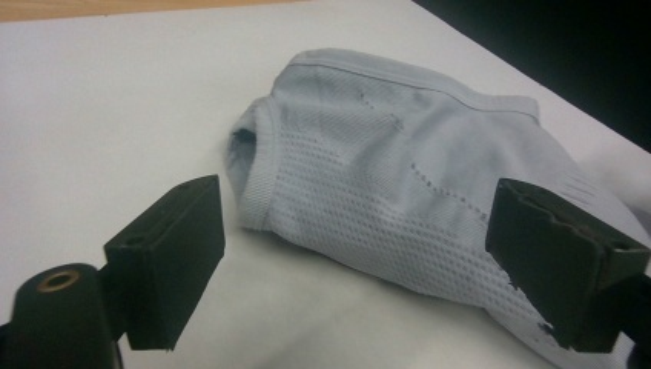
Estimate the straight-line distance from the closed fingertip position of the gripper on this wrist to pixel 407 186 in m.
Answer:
0.066

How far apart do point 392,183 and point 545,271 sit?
9.9 cm

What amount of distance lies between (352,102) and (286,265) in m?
0.099

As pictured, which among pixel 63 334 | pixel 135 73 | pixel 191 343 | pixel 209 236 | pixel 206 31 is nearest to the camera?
pixel 63 334

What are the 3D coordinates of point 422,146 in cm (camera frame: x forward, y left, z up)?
(18.1, -5.3, 2.1)

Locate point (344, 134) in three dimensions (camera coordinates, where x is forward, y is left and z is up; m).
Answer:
(0.184, -0.010, 0.028)

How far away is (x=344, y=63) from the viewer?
198mm

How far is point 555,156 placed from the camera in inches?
7.72

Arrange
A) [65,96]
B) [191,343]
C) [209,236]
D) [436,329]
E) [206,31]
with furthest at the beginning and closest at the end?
[206,31]
[65,96]
[436,329]
[191,343]
[209,236]

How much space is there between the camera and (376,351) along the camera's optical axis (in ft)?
0.536

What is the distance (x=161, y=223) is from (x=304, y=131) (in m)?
0.121

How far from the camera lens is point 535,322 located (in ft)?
0.502

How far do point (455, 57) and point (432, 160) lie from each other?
0.915 ft

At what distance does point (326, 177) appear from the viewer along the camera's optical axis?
176 mm

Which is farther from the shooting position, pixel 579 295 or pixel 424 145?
pixel 424 145

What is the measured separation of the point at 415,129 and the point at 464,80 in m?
0.227

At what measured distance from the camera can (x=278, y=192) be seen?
0.565ft

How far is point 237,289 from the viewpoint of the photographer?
6.63 inches

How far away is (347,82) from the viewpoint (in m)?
0.194

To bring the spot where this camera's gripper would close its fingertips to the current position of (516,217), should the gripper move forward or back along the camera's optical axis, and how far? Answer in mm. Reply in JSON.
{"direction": "back", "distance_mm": 30}

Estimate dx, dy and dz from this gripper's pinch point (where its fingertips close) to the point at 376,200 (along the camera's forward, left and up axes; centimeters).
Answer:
(5.3, -1.6, 0.0)

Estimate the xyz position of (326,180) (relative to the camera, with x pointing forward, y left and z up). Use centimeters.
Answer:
(17.6, 0.0, 0.2)

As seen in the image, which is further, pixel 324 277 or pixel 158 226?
pixel 324 277

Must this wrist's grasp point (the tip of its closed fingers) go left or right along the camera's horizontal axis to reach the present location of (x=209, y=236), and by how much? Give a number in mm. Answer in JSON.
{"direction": "left", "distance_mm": 40}

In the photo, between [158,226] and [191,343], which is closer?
[158,226]

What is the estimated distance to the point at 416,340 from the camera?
0.171m

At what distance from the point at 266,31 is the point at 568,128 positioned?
334 mm
